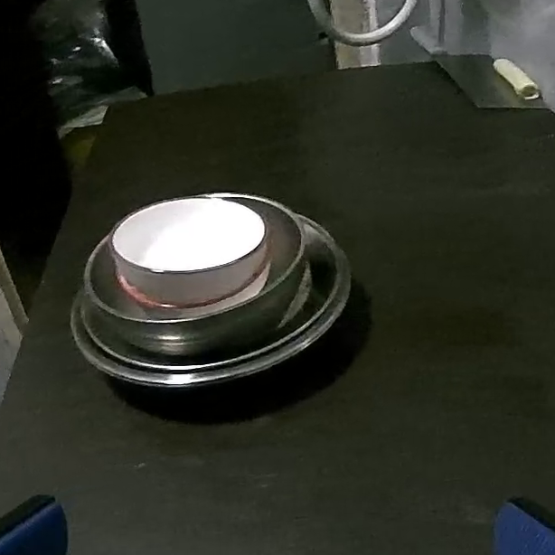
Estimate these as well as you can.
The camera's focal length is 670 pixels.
**Question:** Would the white bowl at <199, 249> be too wide to fit between fingers spread 15 centimeters apart?
1. No
2. Yes
**Answer:** 1

**Question:** From the steel bowl at <164, 331>, in which camera directions and by how much does the white bowl at <199, 249> lie? Left/right, up/down, forward/back please.
1. right by 1.6 centimeters / down by 4.2 centimeters / forward by 1.4 centimeters
2. right by 1.6 centimeters / up by 4.2 centimeters / forward by 1.4 centimeters
**Answer:** 2

